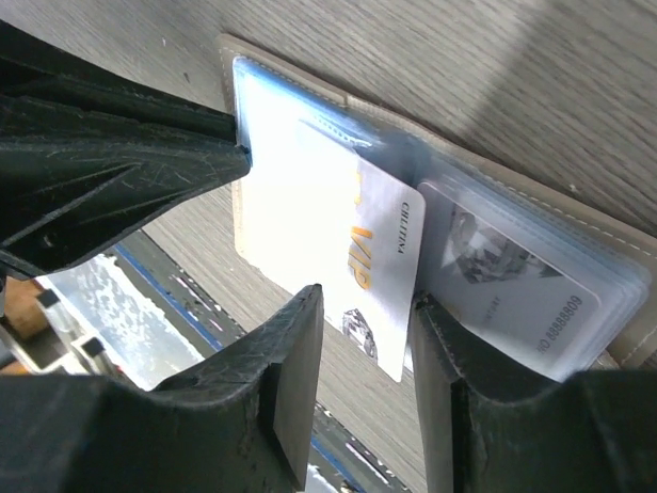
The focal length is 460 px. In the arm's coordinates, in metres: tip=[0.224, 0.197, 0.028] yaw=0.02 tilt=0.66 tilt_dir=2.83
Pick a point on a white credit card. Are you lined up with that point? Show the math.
White credit card: pixel (381, 237)
Where the gripper would land if lowered vertically: (377, 286)
Offset right in the picture ≈ 0.001 m
Offset up in the picture ≈ 0.021 m
Picture right, in the arm's axes = (cos(yaw), sin(yaw)) = (cos(0.02), sin(0.02)) = (1.000, 0.020)
Picture up, in the arm's axes = (-sin(yaw), cos(yaw)) = (-0.020, 1.000)
Move = offset right × picture right + offset up × picture up = 0.001 × (1.000, 0.020) + 0.021 × (-0.020, 1.000) = (0.001, 0.021) m
Goal = tip + move = (0.224, 0.197) + (0.001, 0.021) = (0.225, 0.218) m
Length of the move = √(0.001² + 0.021²) = 0.021 m
Lined up (within 0.02 m)? 0.021 ≥ 0.02, so no
